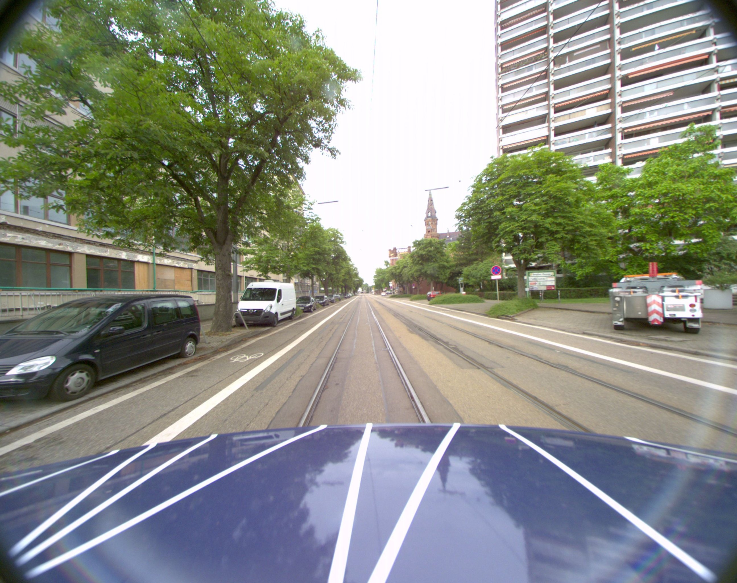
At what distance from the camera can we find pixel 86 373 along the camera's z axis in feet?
15.2

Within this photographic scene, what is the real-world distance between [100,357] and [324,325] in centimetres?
910

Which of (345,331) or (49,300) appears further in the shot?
(49,300)

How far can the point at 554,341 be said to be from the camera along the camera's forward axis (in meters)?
8.09

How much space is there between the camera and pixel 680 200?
58.4 ft

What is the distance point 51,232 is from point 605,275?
4710 cm

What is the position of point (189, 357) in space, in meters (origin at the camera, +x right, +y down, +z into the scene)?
(-5.03, 1.75, 7.21)

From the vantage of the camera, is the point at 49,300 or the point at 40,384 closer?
the point at 40,384

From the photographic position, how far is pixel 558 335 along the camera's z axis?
9.38 m

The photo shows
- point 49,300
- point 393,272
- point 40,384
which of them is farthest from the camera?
point 393,272

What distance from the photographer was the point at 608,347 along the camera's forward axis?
24.1 feet

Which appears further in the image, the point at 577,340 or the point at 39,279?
the point at 39,279

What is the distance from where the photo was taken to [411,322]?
13.7 meters

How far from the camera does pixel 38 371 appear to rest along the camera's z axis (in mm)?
4051

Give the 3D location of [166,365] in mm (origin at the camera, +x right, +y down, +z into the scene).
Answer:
(-5454, 1893, 6931)

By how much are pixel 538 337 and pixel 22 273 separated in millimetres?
25816

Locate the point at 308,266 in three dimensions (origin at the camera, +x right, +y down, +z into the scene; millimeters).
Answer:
(-6579, -2995, 27710)

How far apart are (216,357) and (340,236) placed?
33963 millimetres

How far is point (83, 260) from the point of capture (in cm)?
1736

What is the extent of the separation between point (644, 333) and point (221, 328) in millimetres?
15325

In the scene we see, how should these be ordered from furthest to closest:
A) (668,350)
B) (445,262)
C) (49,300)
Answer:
(445,262), (49,300), (668,350)

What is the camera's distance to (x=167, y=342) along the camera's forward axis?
6482 mm

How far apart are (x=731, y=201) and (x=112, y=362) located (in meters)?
31.3
